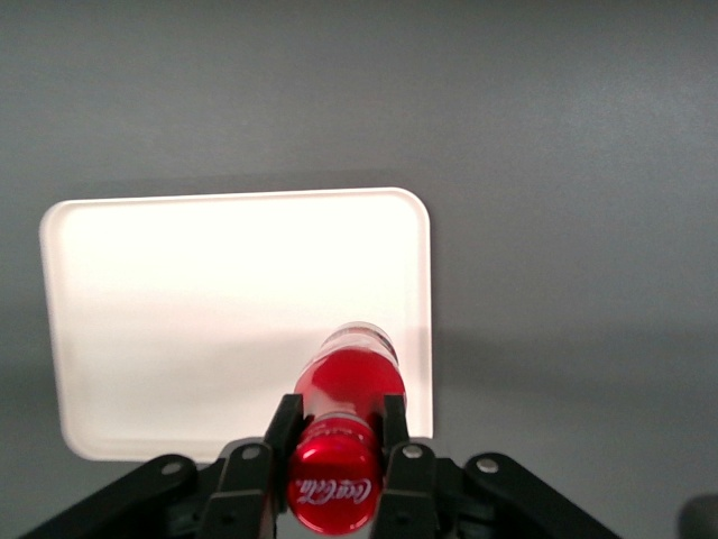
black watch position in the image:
Not in the image
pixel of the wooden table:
Not visible
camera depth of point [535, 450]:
422mm
